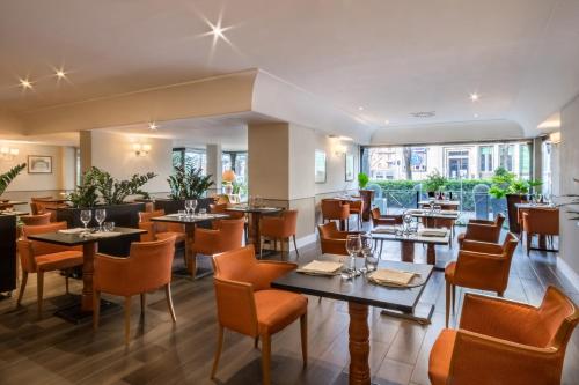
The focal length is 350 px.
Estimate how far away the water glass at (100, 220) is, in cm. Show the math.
Edges: (100, 208), (100, 230)
Actual span ≈ 24.6 cm
Apparent span = 230 - 208 = 22 px
Distance = focal length × actual span / apparent span = 350 × 24.6 / 22 = 391.4 cm
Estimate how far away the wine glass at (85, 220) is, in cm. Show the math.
Edges: (85, 209), (86, 229)
Actual span ≈ 21.8 cm
Apparent span = √((86 - 85)² + (229 - 209)²) = 20 px
Distance = focal length × actual span / apparent span = 350 × 21.8 / 20 = 381.5 cm
